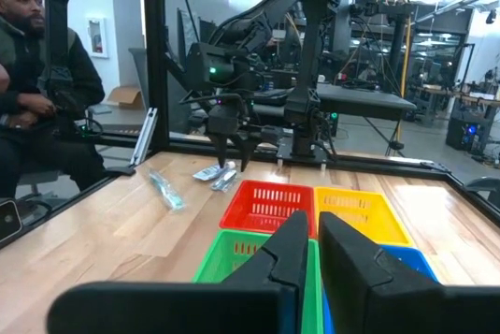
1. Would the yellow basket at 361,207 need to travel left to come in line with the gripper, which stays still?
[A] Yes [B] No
A
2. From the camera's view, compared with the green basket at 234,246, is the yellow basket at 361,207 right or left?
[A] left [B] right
B
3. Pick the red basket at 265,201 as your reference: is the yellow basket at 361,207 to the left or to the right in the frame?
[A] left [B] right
B
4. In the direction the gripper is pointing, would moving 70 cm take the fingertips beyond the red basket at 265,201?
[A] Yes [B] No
A
